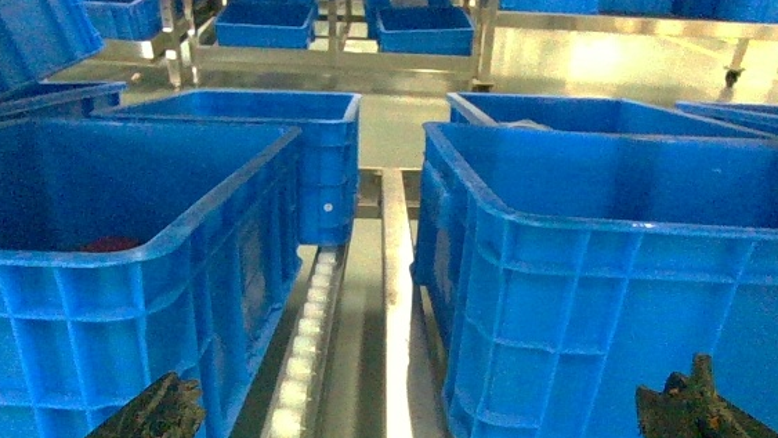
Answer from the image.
Query: Are my fingertips within 50 cm of the large bright-blue ribbed plastic crate at (x=49, y=333)?
Result: Yes.
